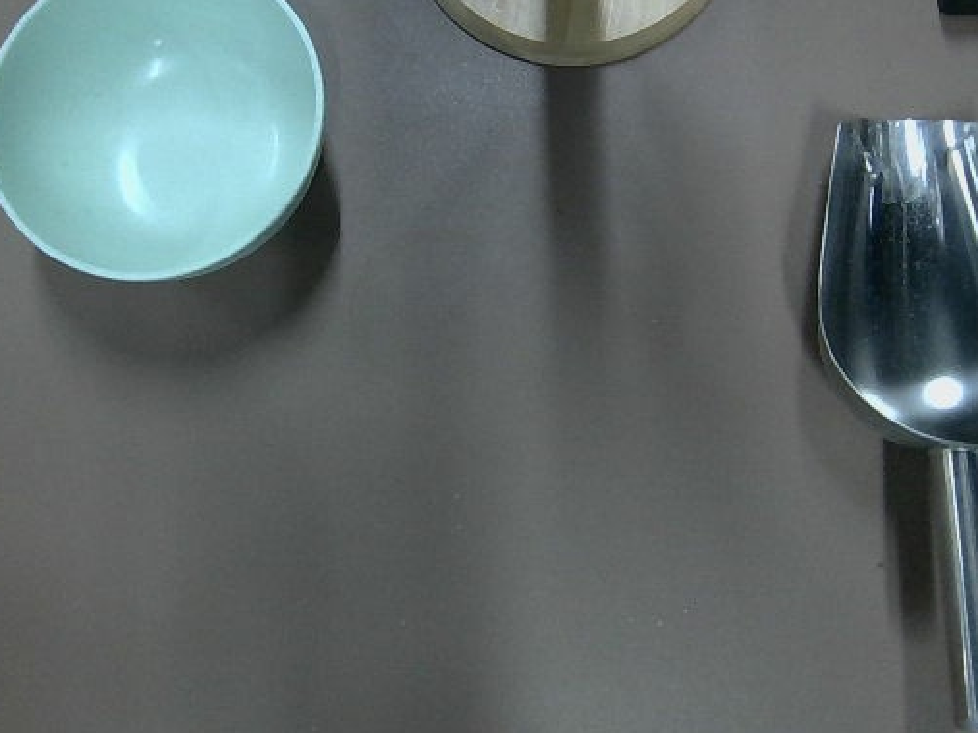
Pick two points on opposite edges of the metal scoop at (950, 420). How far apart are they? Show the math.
Physical size ≈ 20.0 cm
Opposite edges: (950, 122), (950, 622)
Size in the image = 622 − 122 = 500 px
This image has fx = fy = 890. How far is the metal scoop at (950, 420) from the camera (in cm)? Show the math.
Distance = focal length × physical size ÷ size in the image = 890 × 20.0 ÷ 500 = 35.6 cm
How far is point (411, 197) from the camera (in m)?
0.391
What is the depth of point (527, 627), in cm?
35.6
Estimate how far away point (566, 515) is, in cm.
36.3
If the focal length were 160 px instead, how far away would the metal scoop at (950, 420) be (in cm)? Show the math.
Distance = focal length × physical size ÷ size in the image = 160 × 20.0 ÷ 500 = 6.4 cm
